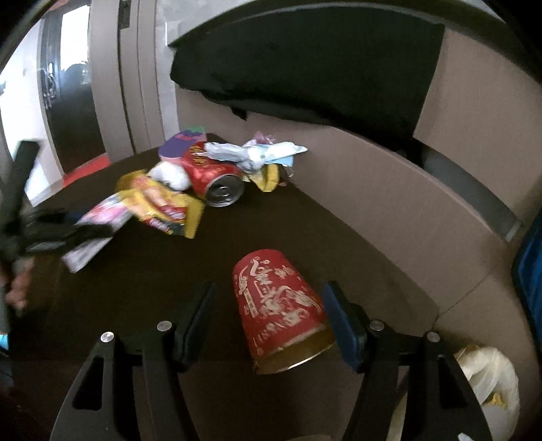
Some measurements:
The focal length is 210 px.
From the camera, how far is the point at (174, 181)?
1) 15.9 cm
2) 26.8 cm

2) 26.8 cm

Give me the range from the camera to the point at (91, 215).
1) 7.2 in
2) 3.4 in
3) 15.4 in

1) 7.2 in

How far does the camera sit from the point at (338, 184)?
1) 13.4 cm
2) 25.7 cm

2) 25.7 cm

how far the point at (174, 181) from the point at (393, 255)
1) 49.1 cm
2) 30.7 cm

2) 30.7 cm

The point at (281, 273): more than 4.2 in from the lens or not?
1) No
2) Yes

2) Yes

